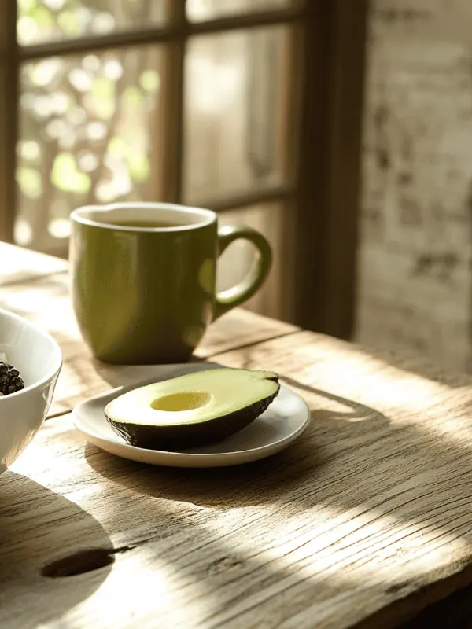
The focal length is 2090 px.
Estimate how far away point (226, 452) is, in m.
1.022
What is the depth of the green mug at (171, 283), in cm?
114.0
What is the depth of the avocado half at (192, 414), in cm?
101.2
